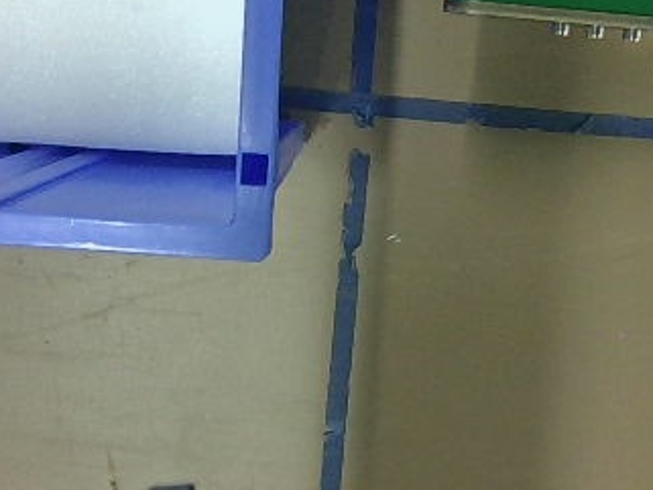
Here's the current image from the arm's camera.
distance from camera to the spot at (x=558, y=275): 43.6 centimeters.
Euclidean distance the spot at (x=613, y=116) to the spot at (x=245, y=344): 20.1 centimeters.
camera depth of the spot at (x=570, y=194): 42.8 centimeters.
the spot at (x=613, y=116) observed depth: 41.9 centimeters.
the spot at (x=570, y=194) → the spot at (x=330, y=238) length: 11.3 centimeters.
the spot at (x=649, y=383) camera range: 44.4 centimeters.
